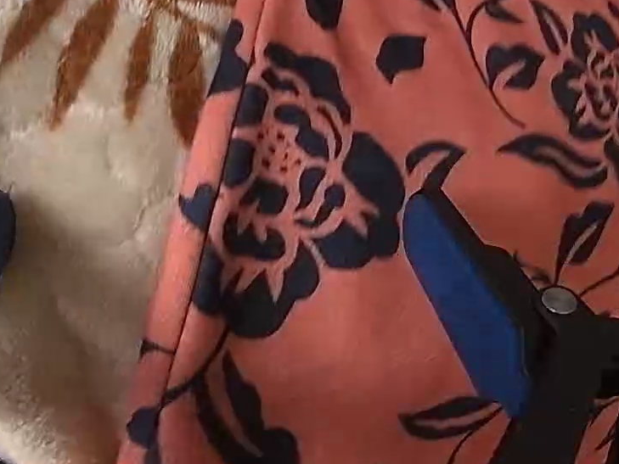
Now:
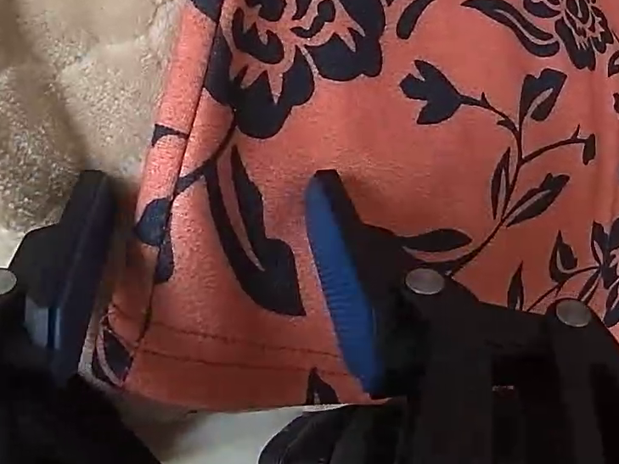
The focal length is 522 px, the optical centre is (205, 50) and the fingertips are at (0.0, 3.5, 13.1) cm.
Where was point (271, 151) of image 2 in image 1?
[269, 349]
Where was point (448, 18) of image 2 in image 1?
[480, 171]
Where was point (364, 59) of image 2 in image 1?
[378, 241]
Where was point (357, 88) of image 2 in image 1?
[368, 272]
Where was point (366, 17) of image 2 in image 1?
[382, 194]
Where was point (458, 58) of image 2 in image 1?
[490, 215]
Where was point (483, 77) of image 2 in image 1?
[518, 230]
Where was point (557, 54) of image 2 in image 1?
[605, 181]
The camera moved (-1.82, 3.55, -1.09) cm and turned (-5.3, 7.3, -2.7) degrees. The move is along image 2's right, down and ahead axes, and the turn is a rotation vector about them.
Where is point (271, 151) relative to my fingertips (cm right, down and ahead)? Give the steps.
In image 1: (269, 349)
Lens distortion: too large to triangulate
Depth by eye ≈ 12.5 cm
Right of the camera = (x - centre x) × depth / focal length = (271 - 205) × 12.5 / 522 = 1.6 cm
Down from the camera = (y - centre y) × depth / focal length = (151 - 50) × 12.5 / 522 = 2.4 cm
Offset = (right, down, depth) - fingertips = (1.6, 2.4, 12.5) - (0.0, 3.5, 13.1) = (1.6, -1.1, -0.6) cm
If I closed now, would that point be between the fingertips? maybe
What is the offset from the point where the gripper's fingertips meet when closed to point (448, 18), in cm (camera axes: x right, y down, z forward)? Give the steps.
In image 1: (480, 171)
Lens distortion: too large to triangulate
Depth by eye ≈ 15.3 cm
Right of the camera ≈ 7.7 cm
Down from the camera ≈ -1.0 cm
Offset = (right, down, depth) - fingertips = (7.7, -1.0, 15.3) - (0.0, 3.5, 13.1) = (7.7, -4.5, 2.2) cm
If I closed now, would that point be between the fingertips? no
